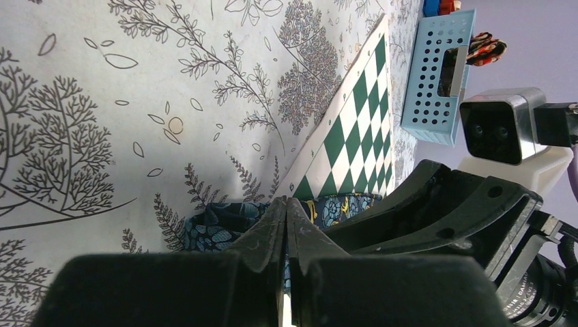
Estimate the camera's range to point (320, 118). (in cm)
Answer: 24.2
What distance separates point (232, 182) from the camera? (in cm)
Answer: 16.2
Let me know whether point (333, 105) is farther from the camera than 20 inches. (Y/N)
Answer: N.
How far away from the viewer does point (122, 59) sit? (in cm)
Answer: 10.2
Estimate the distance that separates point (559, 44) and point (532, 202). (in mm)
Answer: 744
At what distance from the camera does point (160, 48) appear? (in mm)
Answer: 113
